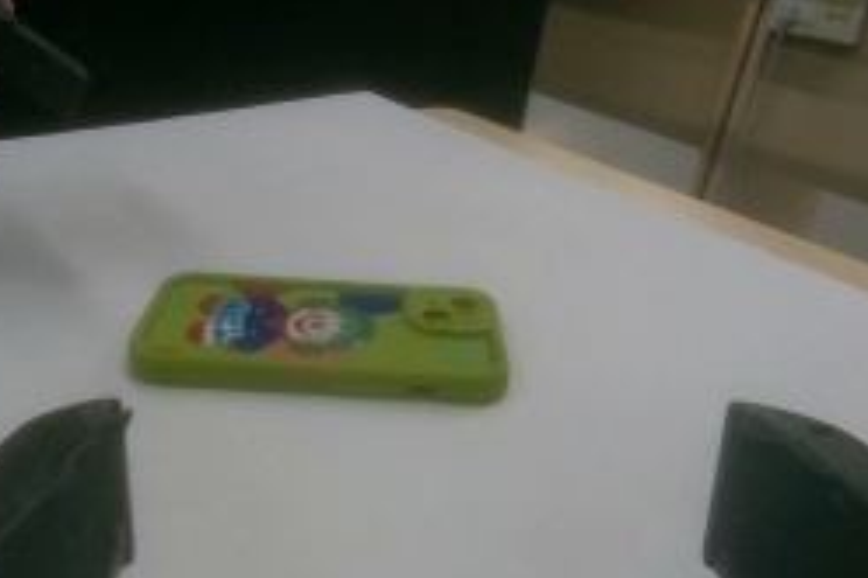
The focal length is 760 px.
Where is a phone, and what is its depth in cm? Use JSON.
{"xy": [278, 334], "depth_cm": 31.2}
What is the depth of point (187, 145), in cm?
52.9
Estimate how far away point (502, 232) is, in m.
0.437
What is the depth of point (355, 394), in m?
0.299
